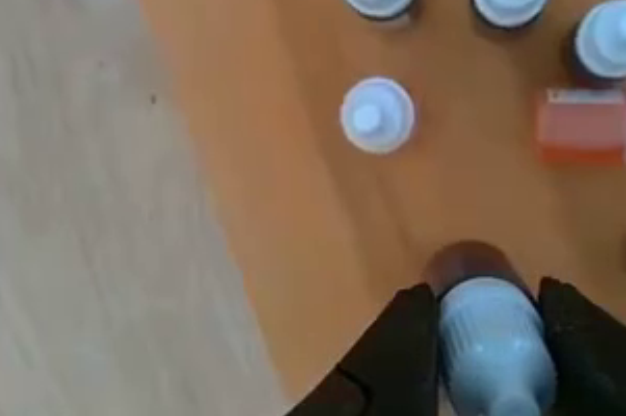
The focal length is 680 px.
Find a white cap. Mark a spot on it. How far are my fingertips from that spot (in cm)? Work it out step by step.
Where the fingertips would meet: pixel (477, 303), depth ≈ 11.0 cm
White cap: pixel (379, 107), depth ≈ 15.5 cm
Forward = object depth - fingertip depth = 15.5 - 11.0 = 4.5 cm
Right of the fingertips ≈ -1.8 cm
Down from the fingertips ≈ -3.7 cm
Total distance = √(forward² + right² + down²) = √(4.5² + (-1.8)² + (-3.7)²) = 6.1 cm
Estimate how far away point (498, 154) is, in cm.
18.4
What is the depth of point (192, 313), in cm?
19.8
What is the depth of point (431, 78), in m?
0.18
